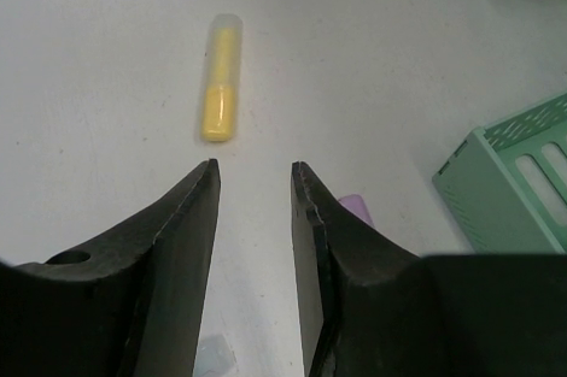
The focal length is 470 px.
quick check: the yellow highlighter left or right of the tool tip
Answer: left
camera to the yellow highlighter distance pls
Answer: about 36.7 cm
